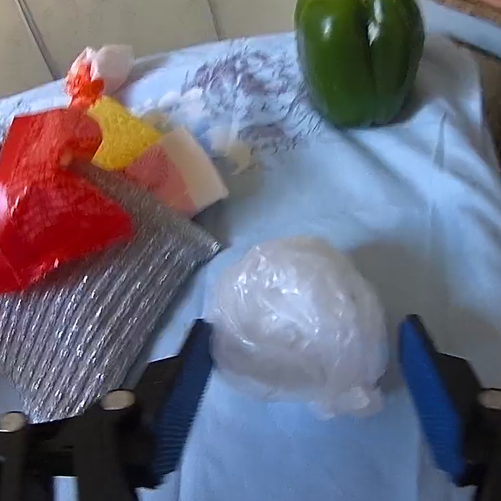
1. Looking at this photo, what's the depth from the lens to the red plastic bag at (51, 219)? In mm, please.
133 mm
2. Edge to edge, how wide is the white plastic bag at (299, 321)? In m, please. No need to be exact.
0.05 m
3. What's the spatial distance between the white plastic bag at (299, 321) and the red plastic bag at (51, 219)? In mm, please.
108 mm
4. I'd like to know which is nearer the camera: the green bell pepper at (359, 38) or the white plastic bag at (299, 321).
the white plastic bag
